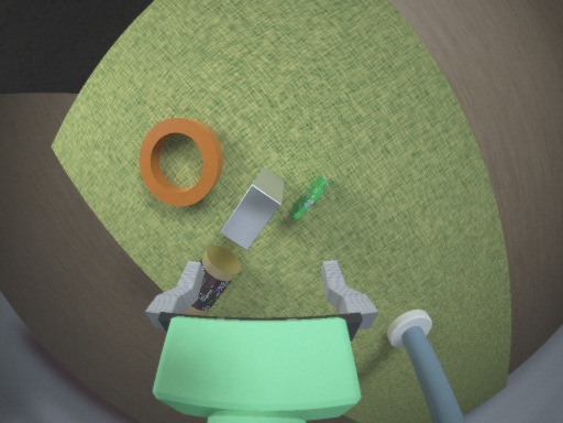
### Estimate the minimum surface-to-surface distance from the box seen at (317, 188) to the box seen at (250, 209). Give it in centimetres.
2.7 cm

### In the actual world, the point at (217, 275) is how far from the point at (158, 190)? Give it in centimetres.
13.6 cm

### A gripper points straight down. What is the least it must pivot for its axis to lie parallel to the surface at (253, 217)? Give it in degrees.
90 degrees

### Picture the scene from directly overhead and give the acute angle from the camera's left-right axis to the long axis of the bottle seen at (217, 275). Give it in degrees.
55 degrees

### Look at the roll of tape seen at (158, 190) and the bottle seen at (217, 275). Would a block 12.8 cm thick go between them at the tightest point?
no

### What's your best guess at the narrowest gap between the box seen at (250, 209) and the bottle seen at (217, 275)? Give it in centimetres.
7.1 cm

